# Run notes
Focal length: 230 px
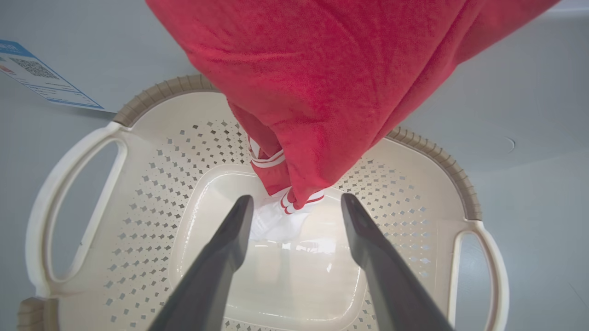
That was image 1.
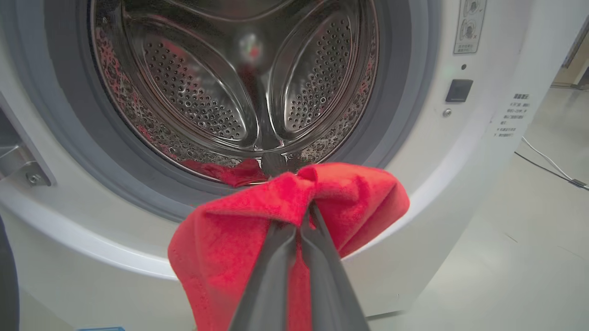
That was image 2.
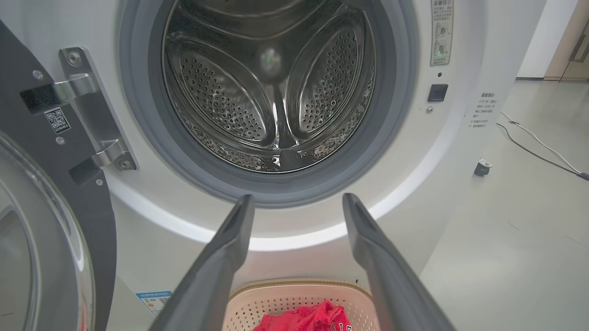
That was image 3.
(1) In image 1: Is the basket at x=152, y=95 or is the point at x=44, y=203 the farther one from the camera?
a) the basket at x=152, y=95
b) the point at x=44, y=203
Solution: a
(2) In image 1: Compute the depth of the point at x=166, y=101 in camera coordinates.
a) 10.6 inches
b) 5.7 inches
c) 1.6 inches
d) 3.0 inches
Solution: b
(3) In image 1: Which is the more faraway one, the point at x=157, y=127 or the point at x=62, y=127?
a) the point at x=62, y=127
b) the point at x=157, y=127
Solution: a
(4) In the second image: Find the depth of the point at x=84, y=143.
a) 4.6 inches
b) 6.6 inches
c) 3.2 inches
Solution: b
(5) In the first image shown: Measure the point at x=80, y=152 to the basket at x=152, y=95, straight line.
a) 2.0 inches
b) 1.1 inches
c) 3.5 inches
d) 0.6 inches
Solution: a
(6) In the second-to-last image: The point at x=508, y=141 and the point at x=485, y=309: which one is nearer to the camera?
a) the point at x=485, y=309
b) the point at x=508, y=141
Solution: b
